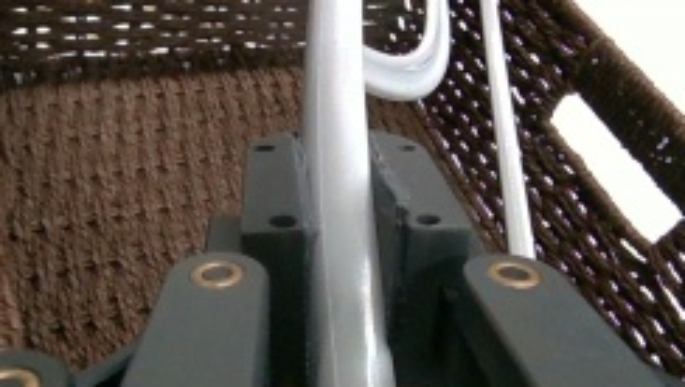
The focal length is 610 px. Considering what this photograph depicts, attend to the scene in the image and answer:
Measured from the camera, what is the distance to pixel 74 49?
1.086ft

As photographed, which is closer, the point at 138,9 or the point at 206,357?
the point at 206,357

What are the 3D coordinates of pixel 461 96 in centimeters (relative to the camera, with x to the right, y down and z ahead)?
(7.0, -5.7, 37.3)

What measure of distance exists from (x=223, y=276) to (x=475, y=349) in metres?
0.034

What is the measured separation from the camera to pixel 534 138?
32.6 cm

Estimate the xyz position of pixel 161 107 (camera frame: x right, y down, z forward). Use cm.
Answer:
(-10.1, -4.7, 33.7)

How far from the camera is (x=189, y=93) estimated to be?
352 millimetres

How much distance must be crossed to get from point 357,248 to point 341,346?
1.5cm

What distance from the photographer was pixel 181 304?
0.238ft

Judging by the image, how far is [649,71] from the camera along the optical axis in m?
0.524

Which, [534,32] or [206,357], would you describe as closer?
[206,357]

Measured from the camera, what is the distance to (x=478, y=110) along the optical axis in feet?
1.182

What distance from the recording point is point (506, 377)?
6.8 cm

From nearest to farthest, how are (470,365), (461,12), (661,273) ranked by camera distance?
(470,365), (661,273), (461,12)

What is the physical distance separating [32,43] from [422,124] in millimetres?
231

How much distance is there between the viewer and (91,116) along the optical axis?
0.318 meters

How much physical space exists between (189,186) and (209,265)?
0.235m
